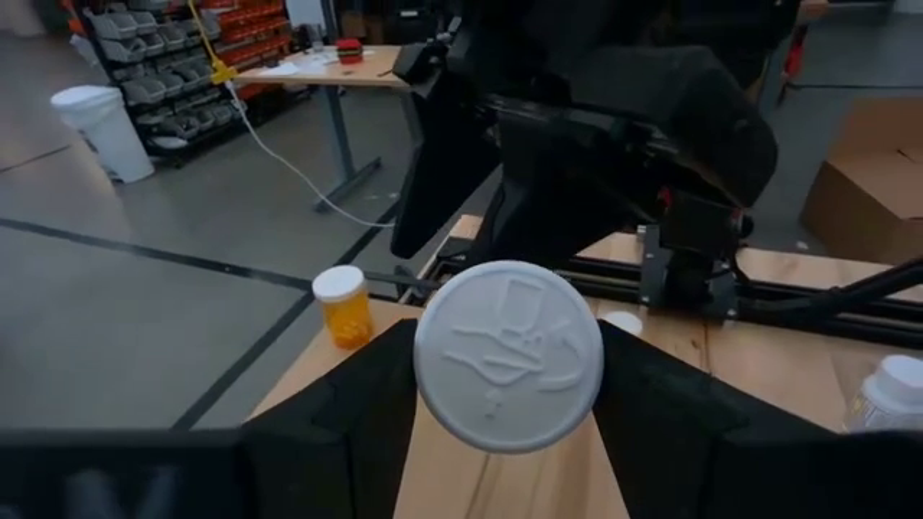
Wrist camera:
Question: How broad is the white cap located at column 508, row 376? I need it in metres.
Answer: 0.036 metres.

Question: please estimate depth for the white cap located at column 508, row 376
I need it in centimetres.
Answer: 8.8 centimetres.

